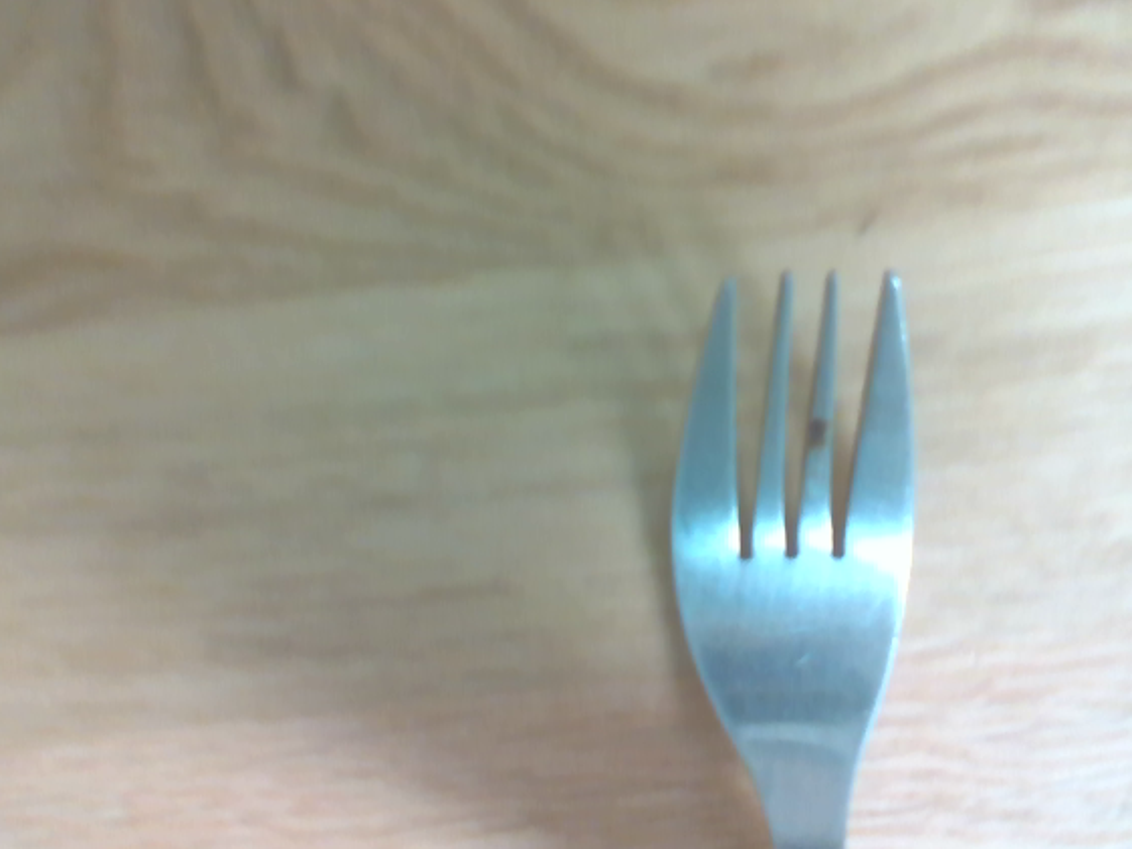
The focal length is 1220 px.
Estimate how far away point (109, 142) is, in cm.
15.7
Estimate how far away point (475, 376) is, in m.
0.156
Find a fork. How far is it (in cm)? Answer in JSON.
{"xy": [789, 605], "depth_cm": 14.6}
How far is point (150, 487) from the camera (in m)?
0.157
